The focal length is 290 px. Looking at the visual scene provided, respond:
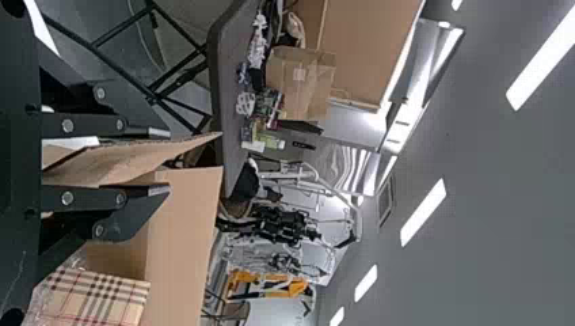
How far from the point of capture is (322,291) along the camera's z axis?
317.11 inches

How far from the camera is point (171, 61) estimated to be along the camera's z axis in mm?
2123
